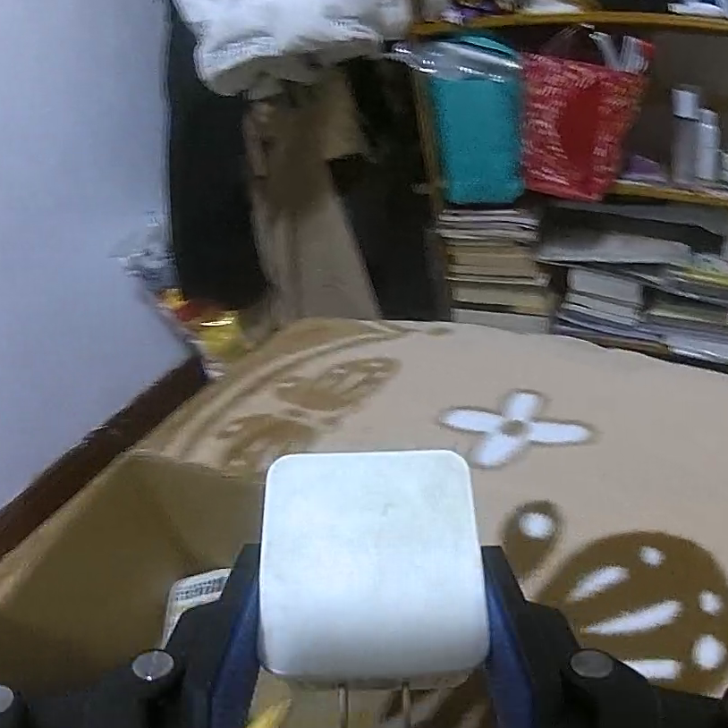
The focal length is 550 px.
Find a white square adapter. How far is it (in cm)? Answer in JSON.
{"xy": [370, 557], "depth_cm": 10.2}
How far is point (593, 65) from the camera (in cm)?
69.8
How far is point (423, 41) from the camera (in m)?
0.851
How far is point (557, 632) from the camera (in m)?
0.084
